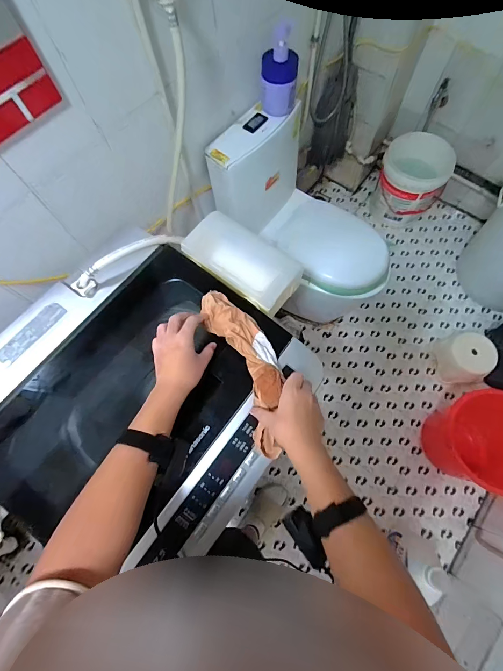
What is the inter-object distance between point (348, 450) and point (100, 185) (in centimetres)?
129.0

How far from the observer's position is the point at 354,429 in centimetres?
135.0

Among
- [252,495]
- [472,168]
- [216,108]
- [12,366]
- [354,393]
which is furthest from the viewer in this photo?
[472,168]

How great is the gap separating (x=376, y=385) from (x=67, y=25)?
145.7 centimetres

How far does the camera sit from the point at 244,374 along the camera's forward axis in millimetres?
592

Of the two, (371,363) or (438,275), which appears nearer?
(371,363)

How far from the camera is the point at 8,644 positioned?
0.237 metres

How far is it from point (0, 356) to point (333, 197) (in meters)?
1.754

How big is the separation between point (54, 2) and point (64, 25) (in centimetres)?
3.0

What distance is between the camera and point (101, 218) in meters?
0.849

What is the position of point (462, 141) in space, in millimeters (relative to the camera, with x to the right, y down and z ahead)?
(999, -920, 1476)

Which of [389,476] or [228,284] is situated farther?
[389,476]

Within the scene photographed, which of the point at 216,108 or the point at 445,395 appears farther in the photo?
the point at 445,395

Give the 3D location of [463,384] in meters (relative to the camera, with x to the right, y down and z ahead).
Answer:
(0.921, 0.211, 1.354)

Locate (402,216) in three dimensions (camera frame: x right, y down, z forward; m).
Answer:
(0.790, -0.621, 1.633)

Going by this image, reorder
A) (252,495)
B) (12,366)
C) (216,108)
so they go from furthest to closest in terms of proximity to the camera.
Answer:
(252,495)
(216,108)
(12,366)

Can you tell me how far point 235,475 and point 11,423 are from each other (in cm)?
43.0

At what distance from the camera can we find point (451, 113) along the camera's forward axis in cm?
141.7

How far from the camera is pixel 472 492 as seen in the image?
4.055 feet

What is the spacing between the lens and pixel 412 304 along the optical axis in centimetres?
155.8

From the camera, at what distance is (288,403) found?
490mm

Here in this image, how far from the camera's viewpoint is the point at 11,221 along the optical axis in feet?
2.253

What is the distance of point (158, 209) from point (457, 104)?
1.425m
